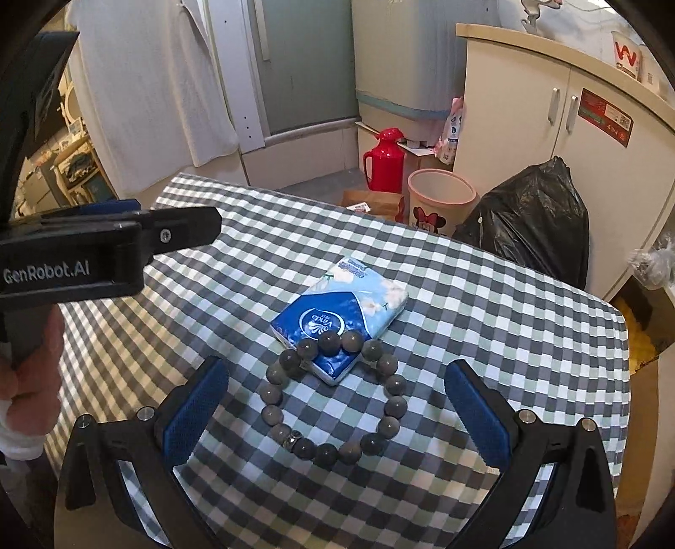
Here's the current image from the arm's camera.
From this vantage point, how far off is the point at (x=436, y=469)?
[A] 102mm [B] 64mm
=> [A]
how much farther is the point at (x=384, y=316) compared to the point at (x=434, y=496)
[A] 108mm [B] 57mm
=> [B]
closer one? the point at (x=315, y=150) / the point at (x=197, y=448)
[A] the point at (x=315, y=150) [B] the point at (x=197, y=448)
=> [B]
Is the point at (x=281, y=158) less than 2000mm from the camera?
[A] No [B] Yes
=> [B]
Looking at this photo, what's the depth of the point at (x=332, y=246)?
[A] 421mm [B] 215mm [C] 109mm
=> [B]
